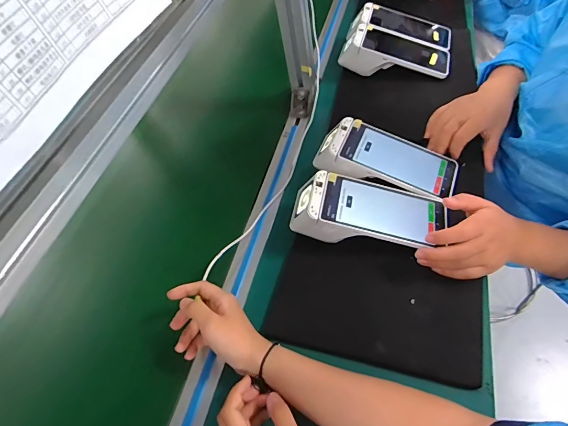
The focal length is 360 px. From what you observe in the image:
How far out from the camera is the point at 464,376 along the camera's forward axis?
365 millimetres

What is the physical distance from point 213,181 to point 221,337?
0.514 meters

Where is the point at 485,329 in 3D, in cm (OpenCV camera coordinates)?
(22.9, 13.3, 38.7)

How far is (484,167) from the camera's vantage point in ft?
1.688

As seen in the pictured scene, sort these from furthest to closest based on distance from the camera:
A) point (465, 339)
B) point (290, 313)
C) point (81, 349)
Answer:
point (81, 349)
point (290, 313)
point (465, 339)

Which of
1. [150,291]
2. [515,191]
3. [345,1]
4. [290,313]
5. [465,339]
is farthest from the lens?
[345,1]

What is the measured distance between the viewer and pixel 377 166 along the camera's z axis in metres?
0.499

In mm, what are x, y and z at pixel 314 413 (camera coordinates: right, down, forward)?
(32, 199, 354)

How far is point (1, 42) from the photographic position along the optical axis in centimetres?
19.6

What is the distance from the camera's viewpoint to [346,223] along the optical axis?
446 millimetres

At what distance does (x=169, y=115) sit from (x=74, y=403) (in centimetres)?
57.7

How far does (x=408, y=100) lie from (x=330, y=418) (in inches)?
20.54

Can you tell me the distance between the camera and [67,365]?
0.620 m

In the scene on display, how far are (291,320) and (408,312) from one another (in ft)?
0.463

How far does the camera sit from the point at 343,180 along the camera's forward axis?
481mm

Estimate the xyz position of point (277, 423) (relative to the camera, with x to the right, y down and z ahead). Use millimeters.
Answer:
(-5, 199, 342)

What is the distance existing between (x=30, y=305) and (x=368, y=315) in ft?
1.700

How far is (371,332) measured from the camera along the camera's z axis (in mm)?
410

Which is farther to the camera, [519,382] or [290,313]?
[519,382]

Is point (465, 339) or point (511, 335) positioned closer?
point (465, 339)

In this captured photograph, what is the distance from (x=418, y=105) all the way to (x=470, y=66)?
15.3 cm

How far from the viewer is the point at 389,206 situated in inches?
18.29

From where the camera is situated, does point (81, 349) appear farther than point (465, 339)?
Yes
